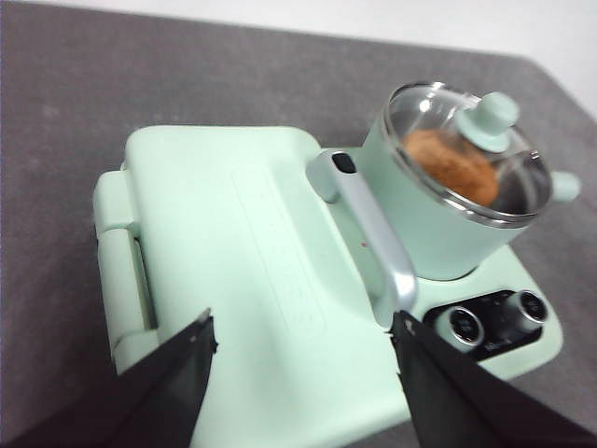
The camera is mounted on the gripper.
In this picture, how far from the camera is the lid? 0.344m
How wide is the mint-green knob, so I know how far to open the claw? 0.042m
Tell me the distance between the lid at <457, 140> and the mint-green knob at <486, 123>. 0.025m
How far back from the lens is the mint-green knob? 0.328m
